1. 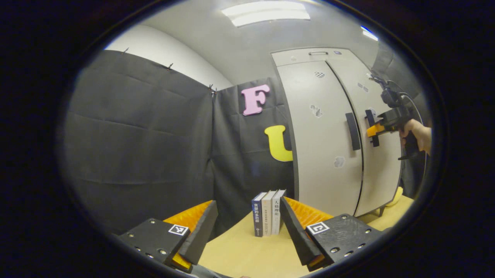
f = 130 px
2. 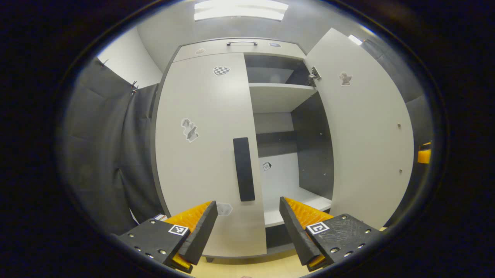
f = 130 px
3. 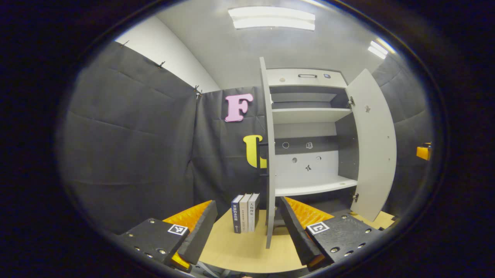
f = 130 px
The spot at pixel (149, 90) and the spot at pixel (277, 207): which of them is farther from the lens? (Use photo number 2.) The spot at pixel (149, 90).
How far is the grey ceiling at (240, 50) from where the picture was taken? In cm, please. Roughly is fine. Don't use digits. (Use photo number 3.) One hundred fifty-eight centimetres.
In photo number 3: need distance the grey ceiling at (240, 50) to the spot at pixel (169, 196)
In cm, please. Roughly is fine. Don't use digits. Two hundred forty-six centimetres.
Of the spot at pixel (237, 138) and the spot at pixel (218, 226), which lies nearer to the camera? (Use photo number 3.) The spot at pixel (218, 226).
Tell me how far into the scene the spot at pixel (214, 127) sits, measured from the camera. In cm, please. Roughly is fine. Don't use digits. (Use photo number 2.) Thirty centimetres.
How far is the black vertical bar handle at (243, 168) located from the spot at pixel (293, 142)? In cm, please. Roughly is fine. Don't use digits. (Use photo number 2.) Fifty centimetres.
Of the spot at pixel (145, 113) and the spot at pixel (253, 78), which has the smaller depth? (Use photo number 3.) The spot at pixel (145, 113).
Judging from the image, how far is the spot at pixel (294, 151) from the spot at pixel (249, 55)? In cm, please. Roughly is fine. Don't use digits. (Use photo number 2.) Fifty-nine centimetres.
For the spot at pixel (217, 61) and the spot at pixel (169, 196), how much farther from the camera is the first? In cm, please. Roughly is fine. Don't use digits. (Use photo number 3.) One hundred twelve centimetres.
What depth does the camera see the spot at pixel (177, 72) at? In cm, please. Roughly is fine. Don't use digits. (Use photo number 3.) One hundred twenty-three centimetres.
